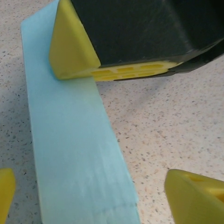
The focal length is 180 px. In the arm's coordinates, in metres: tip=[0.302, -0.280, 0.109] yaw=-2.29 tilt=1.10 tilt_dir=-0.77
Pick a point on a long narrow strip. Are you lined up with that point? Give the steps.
Long narrow strip: pixel (73, 140)
Spot straight below the gripper: (89, 178)
Offset right in the image ≈ -0.009 m
Offset up in the image ≈ 0.012 m
Image right, in the arm's axes = (cos(yaw), sin(yaw)) = (cos(-2.29), sin(-2.29)) = (-0.659, -0.752)
Image up, in the arm's axes = (-sin(yaw), cos(yaw)) = (0.752, -0.659)
Move = offset right × image right + offset up × image up = -0.009 × (-0.659, -0.752) + 0.012 × (0.752, -0.659) = (0.015, -0.001) m
Target = tip + move = (0.302, -0.280) + (0.015, -0.001) = (0.317, -0.281) m
Distance to move = √(0.015² + (-0.001)²) = 0.015 m
Lined up (within 0.02 m)? 0.015 < 0.02, so yes
